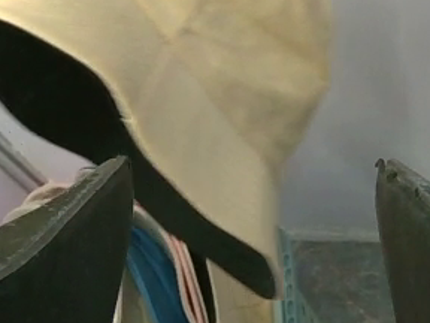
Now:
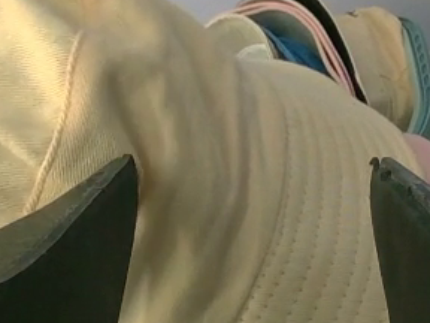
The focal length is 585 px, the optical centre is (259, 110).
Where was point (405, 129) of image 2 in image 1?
out of view
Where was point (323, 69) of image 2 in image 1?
[178, 304]
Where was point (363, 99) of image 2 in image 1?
out of view
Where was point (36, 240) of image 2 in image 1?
on the gripper
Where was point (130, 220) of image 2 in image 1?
on the gripper
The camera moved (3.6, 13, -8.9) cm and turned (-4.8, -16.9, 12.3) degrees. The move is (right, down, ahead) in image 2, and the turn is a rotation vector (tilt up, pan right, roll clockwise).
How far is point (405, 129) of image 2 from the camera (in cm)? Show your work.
Same point in image 1: out of view, so can't triangulate
Estimated depth ≈ 50.4 cm
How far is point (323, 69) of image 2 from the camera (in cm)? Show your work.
Same point in image 1: (178, 304)
Lens distortion: small
Without the rotation = (178, 304) rotated by (4.8, 16.9, -12.3) degrees = (388, 247)
Shift in y = 247 - 69 = 178 px
Pixels from centre = 247 - 110 = 137 px
Depth = (focal length · move down - pixels from centre · move ahead) / shift = (585 · 13 - 137 · (-8.9)) / 178 = (7605 - (-1219.3)) / 178 = 8824.3 / 178 = 49.6 cm
